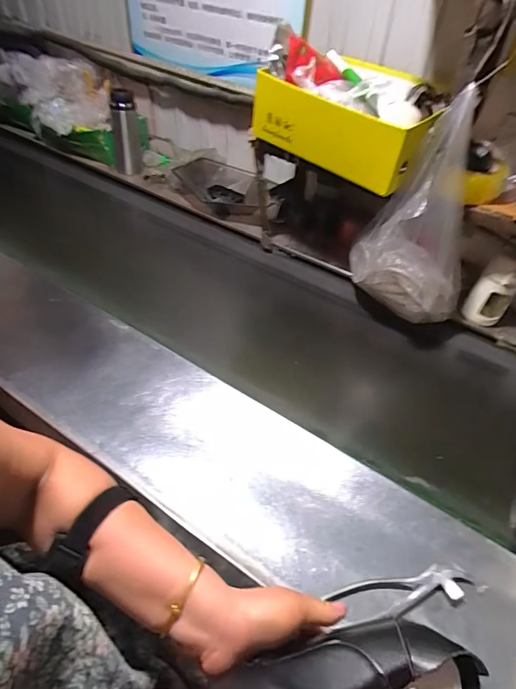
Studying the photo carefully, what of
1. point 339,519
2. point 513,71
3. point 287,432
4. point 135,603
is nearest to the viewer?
point 135,603

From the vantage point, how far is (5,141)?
1.47 meters

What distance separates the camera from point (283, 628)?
0.33 meters

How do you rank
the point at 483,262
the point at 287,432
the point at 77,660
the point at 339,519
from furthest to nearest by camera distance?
the point at 483,262
the point at 287,432
the point at 339,519
the point at 77,660

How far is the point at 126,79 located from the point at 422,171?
3.356 ft

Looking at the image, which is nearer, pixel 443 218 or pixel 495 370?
pixel 443 218

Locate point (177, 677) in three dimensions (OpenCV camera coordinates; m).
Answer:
(-0.074, 0.307, 0.384)

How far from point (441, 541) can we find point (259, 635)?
0.33m

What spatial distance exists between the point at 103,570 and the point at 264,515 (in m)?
0.26

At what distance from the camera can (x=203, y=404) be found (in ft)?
2.23

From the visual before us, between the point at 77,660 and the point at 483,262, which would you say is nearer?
the point at 77,660

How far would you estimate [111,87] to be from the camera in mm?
1216

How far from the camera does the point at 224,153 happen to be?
126.3 cm

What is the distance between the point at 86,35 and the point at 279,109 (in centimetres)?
87.9

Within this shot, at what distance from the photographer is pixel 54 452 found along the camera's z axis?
388 mm

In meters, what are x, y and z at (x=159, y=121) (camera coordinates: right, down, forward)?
(-0.312, -0.700, 1.310)

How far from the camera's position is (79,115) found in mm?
1286

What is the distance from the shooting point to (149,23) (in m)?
1.15

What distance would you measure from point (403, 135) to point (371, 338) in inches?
15.27

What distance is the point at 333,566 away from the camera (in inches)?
20.65

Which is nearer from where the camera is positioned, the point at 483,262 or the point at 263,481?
the point at 263,481

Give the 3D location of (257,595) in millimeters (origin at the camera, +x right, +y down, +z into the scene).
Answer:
(0, 208, 345)

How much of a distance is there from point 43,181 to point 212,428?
1.14 metres
